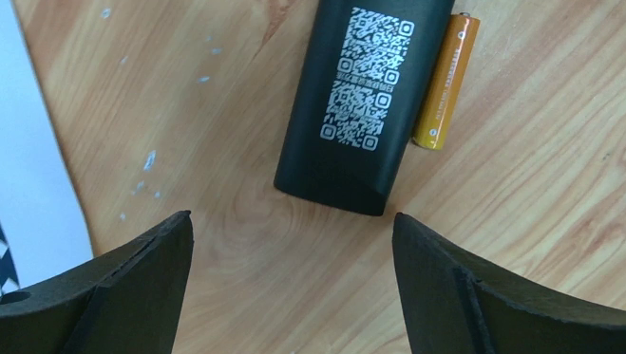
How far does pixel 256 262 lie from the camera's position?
163 mm

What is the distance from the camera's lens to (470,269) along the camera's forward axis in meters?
0.10

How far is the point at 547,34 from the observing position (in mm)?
134

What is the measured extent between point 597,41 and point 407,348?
132 mm

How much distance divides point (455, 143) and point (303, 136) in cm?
5.5

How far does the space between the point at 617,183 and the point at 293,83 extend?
11.9cm

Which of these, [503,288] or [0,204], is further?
[0,204]

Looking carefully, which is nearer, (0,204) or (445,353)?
(445,353)

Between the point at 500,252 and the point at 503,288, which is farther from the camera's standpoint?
the point at 500,252

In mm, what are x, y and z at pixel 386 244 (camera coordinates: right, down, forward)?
(28, 26, 159)

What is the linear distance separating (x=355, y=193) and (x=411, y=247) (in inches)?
0.96

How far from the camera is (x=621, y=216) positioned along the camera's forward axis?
151 mm

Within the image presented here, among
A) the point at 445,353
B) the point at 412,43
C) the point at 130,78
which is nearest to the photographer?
the point at 445,353

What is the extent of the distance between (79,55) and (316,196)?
0.323 feet

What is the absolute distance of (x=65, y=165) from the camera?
0.15m

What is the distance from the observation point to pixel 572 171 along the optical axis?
147 mm

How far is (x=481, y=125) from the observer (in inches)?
5.65

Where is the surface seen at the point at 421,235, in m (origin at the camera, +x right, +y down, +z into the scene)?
(0.032, 0.017, 0.122)

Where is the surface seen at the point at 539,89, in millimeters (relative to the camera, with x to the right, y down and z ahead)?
(75, -29, 139)

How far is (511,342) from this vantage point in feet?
0.23

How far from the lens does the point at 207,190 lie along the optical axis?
0.15 meters

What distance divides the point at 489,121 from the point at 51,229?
172mm

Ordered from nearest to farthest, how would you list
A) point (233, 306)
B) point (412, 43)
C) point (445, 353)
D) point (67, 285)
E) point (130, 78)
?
1. point (67, 285)
2. point (445, 353)
3. point (412, 43)
4. point (130, 78)
5. point (233, 306)
